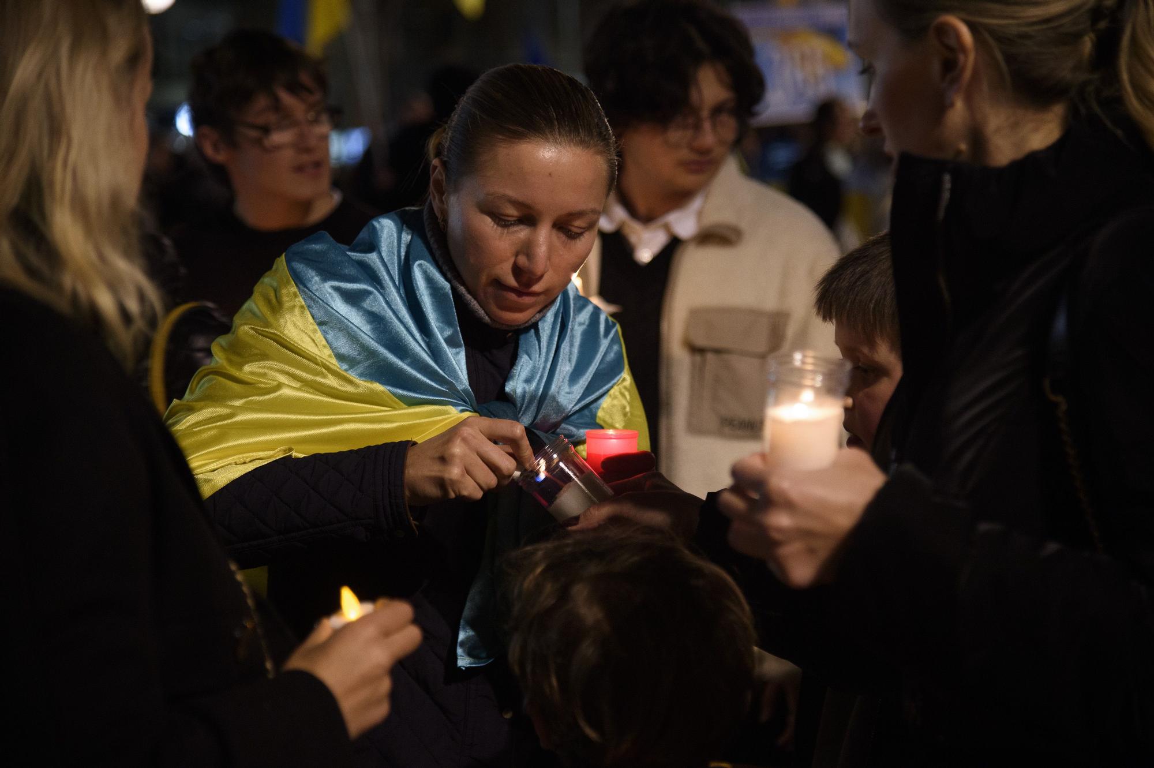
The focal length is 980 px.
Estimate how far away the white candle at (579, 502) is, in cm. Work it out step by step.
Edge pixels: (549, 512), (602, 482)
True size ≈ 12.0 cm
Size in the image = √((602 - 549)² + (512 - 482)²) = 61 px
Distance = focal length × true size / size in the image = 980 × 12.0 / 61 = 192.8 cm
